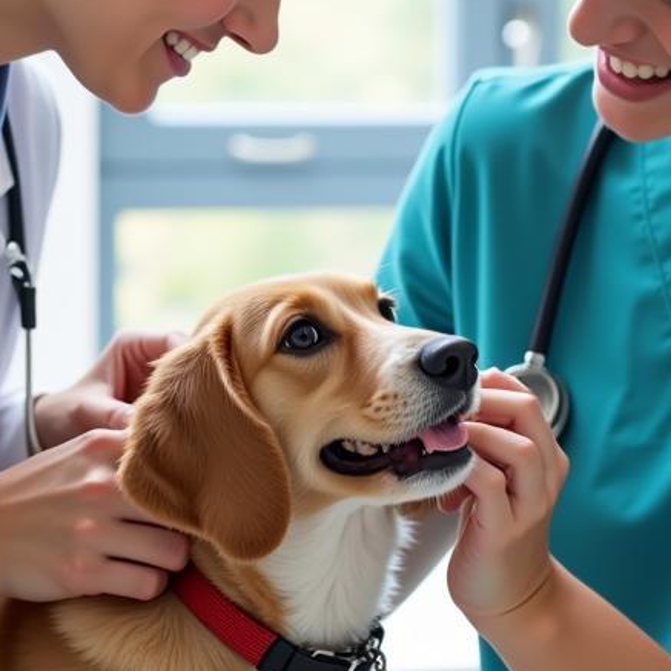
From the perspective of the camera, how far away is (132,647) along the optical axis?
1.27 m

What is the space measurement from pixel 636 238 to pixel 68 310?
1486 mm

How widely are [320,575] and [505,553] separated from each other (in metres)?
0.13

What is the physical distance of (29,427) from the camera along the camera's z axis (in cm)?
148

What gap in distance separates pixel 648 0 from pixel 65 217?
162 centimetres

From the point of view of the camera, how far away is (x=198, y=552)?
4.33 feet

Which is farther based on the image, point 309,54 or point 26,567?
point 309,54

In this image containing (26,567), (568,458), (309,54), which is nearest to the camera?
(26,567)

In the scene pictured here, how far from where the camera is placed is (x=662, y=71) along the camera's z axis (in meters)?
1.46

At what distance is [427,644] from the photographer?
109 inches

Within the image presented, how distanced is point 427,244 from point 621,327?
22 centimetres

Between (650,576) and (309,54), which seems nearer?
(650,576)

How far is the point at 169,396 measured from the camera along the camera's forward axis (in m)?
1.29

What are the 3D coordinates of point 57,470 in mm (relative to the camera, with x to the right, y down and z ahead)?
(-180, 88, 1270)

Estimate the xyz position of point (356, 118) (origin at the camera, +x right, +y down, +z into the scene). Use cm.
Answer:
(4, -37, 331)

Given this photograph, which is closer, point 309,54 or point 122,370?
point 122,370

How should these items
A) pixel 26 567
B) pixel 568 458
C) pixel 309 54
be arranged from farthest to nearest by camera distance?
pixel 309 54, pixel 568 458, pixel 26 567

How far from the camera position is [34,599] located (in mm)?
1276

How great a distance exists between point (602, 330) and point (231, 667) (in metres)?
0.47

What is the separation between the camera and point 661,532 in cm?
149

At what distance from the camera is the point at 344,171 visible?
3.30 metres

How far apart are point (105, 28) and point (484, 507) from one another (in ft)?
1.39

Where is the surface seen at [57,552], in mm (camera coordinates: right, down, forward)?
(-176, 137, 1245)
